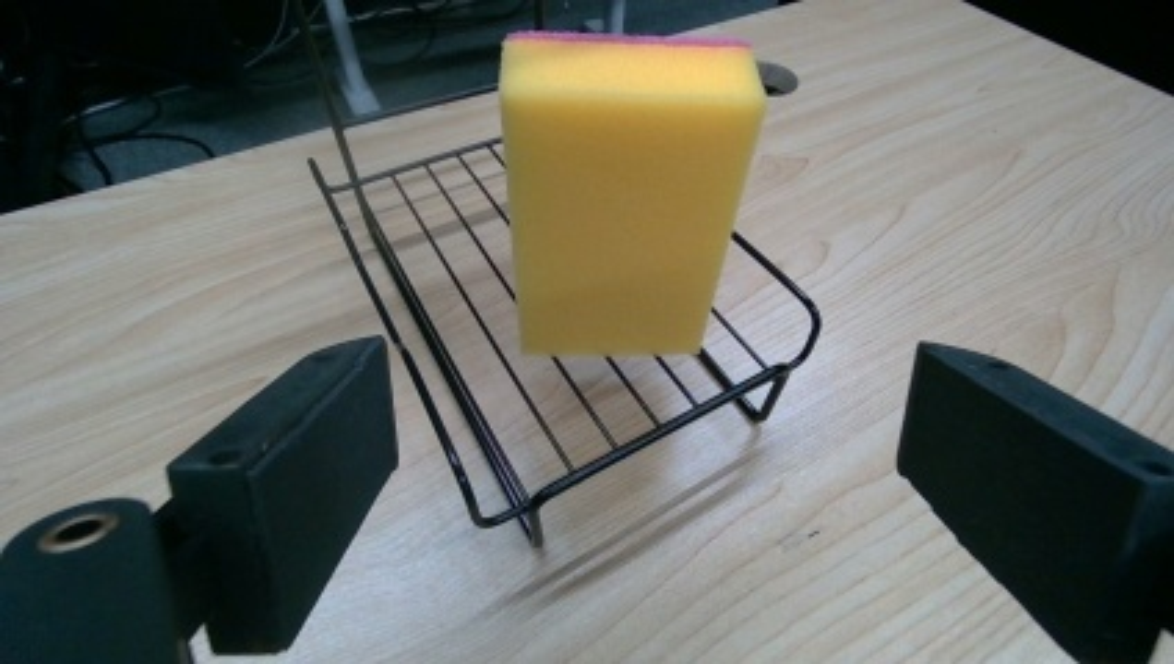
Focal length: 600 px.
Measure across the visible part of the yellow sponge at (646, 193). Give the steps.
True size ~ 6.5 cm
Edges: (510, 193), (740, 193)
Apparent size = 740 - 510 = 230 px
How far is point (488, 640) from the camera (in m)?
0.203
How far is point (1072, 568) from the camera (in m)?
0.066
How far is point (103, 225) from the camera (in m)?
0.320
